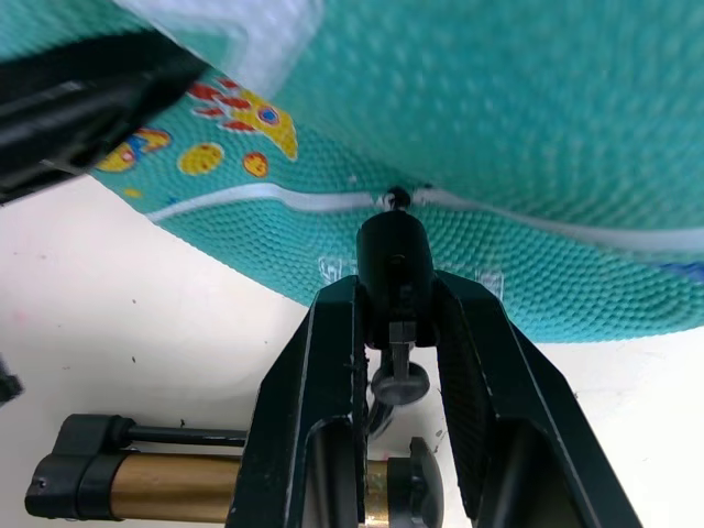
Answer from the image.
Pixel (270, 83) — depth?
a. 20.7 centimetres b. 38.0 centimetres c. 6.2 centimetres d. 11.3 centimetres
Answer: c
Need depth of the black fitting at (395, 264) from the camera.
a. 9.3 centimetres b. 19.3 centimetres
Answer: a
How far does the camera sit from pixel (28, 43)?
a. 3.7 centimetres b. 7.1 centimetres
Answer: b
